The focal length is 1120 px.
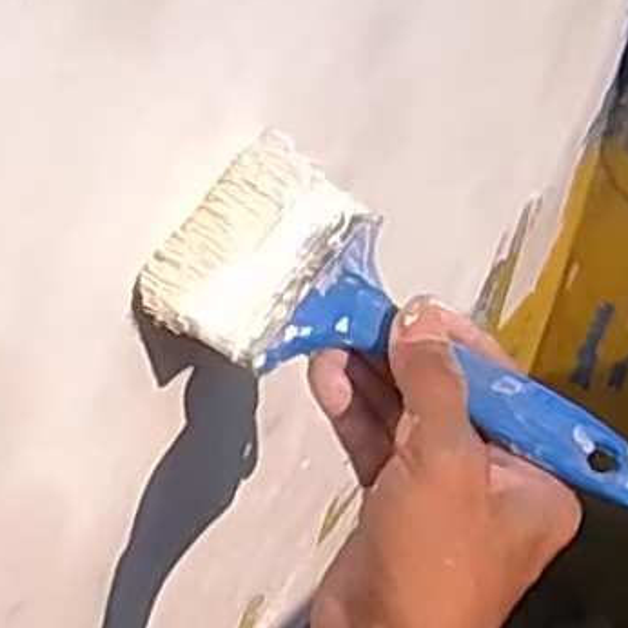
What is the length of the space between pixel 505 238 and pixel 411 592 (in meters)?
0.587

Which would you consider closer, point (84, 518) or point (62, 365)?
point (62, 365)

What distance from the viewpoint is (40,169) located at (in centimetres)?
32.4

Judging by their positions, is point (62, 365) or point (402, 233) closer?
point (62, 365)

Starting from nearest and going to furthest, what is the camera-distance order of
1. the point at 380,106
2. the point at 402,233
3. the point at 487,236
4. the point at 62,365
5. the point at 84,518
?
the point at 62,365 < the point at 84,518 < the point at 380,106 < the point at 402,233 < the point at 487,236

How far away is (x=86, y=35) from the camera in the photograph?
31.4 centimetres

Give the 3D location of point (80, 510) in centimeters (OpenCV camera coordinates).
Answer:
(-9.4, 7.9, 46.0)

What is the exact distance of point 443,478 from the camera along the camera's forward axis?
0.330 meters

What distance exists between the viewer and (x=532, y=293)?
3.517ft

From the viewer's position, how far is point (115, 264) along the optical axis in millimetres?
386

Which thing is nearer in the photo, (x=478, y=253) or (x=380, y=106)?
(x=380, y=106)

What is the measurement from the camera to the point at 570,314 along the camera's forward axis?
1.194 m

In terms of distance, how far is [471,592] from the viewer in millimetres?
331

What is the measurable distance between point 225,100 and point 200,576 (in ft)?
1.058

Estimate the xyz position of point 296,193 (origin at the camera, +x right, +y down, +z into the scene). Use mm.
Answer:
(-6, -44, 404)

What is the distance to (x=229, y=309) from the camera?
1.267 ft

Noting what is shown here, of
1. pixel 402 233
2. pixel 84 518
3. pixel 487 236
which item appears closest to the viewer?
pixel 84 518

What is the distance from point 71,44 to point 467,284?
0.571 m

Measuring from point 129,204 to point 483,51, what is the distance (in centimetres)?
31.0

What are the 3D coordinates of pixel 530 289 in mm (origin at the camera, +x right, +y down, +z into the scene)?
(208, -24, 1071)

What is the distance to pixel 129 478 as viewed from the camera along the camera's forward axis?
48.5cm

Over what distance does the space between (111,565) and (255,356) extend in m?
0.182
